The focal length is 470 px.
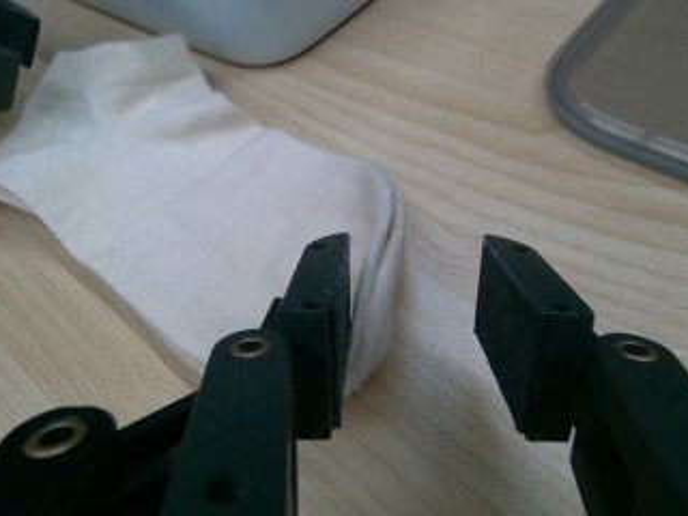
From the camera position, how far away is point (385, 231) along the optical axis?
12.5 centimetres

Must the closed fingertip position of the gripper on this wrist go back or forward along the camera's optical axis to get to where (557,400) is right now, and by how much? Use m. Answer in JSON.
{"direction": "back", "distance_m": 0.044}

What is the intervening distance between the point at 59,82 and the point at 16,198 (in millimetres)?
54

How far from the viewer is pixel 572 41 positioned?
18.7cm

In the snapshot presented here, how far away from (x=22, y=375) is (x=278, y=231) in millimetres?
84

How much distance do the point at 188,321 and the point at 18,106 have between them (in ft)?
0.547

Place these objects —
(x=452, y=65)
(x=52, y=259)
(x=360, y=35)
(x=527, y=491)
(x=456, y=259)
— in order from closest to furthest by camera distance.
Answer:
(x=527, y=491)
(x=456, y=259)
(x=52, y=259)
(x=452, y=65)
(x=360, y=35)

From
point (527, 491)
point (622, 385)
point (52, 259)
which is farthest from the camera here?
point (52, 259)

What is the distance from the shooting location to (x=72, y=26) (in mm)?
259

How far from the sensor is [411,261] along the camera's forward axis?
14.1 centimetres

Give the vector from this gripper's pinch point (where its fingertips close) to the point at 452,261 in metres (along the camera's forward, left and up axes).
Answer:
(0.028, -0.016, 0.005)

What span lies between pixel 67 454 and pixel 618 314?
0.408ft

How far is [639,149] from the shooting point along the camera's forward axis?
0.489 ft

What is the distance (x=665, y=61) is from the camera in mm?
172

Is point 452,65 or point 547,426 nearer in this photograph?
point 547,426

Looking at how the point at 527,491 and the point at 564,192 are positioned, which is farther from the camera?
the point at 564,192

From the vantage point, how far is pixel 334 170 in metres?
0.150

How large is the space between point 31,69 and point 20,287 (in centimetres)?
13.6

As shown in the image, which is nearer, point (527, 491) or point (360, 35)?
point (527, 491)

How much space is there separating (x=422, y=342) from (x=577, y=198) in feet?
0.230

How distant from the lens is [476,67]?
0.189 m

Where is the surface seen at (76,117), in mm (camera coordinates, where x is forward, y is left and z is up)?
(189, 104, 55)

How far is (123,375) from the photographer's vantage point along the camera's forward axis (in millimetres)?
136

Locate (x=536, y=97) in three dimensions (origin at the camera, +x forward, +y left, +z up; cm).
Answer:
(17.3, -7.4, 6.1)

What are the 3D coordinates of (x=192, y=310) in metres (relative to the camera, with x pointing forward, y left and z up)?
(0.130, 0.041, -0.014)

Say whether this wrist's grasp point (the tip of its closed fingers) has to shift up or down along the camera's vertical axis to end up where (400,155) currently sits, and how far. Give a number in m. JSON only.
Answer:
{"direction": "up", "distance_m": 0.043}

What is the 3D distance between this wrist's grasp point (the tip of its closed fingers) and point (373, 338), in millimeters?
16
